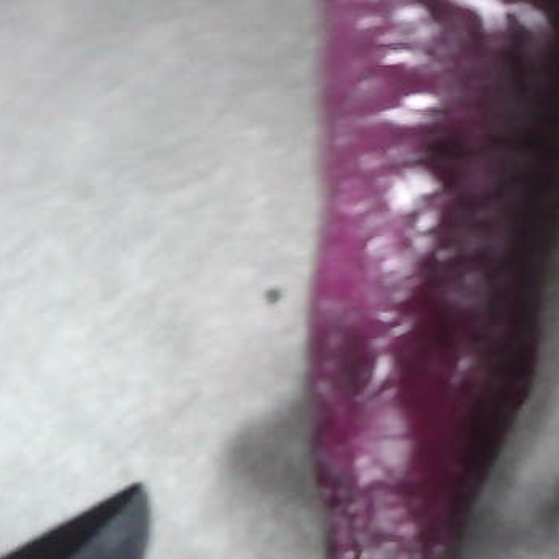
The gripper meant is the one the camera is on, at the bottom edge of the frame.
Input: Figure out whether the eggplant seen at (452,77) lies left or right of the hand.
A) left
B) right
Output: B
